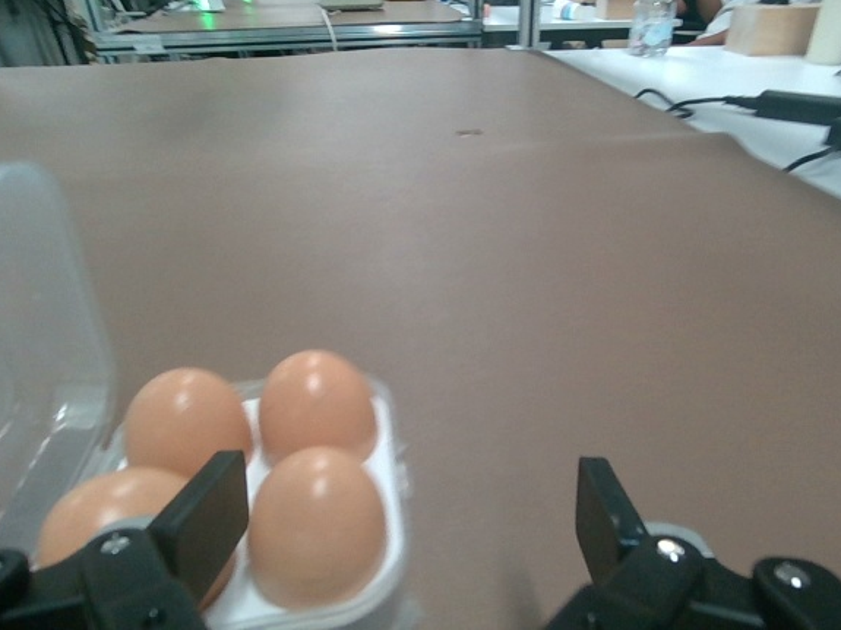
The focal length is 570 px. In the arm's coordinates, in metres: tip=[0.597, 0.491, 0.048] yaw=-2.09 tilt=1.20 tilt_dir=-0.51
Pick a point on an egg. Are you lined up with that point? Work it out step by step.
Egg: at (319, 516)
Going straight down, the gripper lands at: (424, 595)
Offset right in the image: about -0.024 m
Offset up in the image: about -0.014 m, after correcting for the viewing angle (in raw pixels, the point is above the landing spot)
Image right, in the arm's axes = (cos(yaw), sin(yaw)) = (cos(-2.09), sin(-2.09)) = (-0.496, -0.868)
Image up, in the arm's axes = (-sin(yaw), cos(yaw)) = (0.868, -0.496)
Move = offset right * image right + offset up * image up = -0.024 * (-0.496, -0.868) + (-0.014) * (0.868, -0.496) = (0.000, 0.028) m
Goal = tip + move = (0.597, 0.491) + (0.000, 0.028) = (0.597, 0.519) m
Length of the move = sqrt(0.000^2 + 0.028^2) = 0.028 m
Lined up (within 0.02 m)? 0.028 >= 0.02, so no
